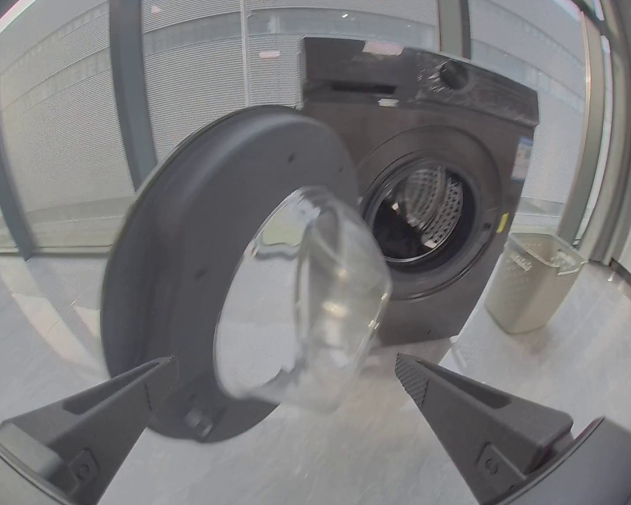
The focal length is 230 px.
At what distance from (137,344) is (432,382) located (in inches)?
6.77

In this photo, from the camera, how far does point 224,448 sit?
45.0 cm

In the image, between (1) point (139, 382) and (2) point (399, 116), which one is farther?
(2) point (399, 116)

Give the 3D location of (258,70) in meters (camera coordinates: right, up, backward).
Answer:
(-0.224, 0.788, -0.800)

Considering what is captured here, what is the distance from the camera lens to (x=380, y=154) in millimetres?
426

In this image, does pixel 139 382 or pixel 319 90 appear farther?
pixel 319 90

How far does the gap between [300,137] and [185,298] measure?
170mm

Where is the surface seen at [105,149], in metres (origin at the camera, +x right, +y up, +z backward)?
(-1.089, 0.544, -0.833)

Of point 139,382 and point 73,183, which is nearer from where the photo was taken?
point 139,382

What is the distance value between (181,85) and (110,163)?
57.9 centimetres

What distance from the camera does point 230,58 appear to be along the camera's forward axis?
75.4cm

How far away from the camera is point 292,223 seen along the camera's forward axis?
0.713 feet

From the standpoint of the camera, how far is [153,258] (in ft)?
0.395

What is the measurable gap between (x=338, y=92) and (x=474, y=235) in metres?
0.490

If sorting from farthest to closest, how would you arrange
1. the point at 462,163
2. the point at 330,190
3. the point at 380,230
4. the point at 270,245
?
the point at 380,230 → the point at 462,163 → the point at 330,190 → the point at 270,245

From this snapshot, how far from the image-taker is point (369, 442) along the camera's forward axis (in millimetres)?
499

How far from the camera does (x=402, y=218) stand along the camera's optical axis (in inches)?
30.90

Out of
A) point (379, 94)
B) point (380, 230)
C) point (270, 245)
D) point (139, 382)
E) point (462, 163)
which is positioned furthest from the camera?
point (380, 230)

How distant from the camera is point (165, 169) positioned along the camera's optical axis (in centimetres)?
11.8

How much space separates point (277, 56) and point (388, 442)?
4.621 ft

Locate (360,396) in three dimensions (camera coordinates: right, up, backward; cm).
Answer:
(14.3, -42.2, -61.3)

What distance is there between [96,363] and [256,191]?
3.090ft

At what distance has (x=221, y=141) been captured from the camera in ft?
0.451
